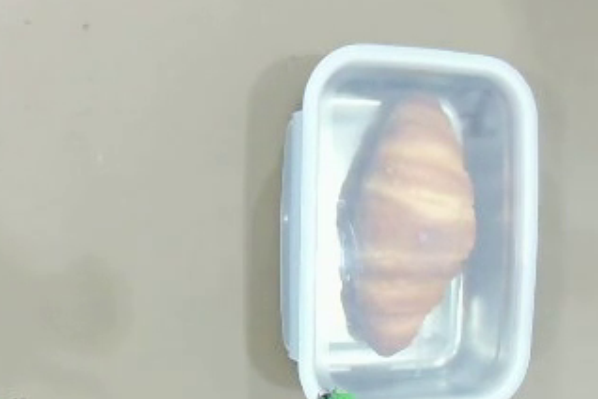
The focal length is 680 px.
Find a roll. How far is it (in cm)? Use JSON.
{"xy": [407, 223], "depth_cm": 38.3}
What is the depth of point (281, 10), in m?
0.37
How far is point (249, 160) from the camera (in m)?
0.38
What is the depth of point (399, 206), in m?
0.38
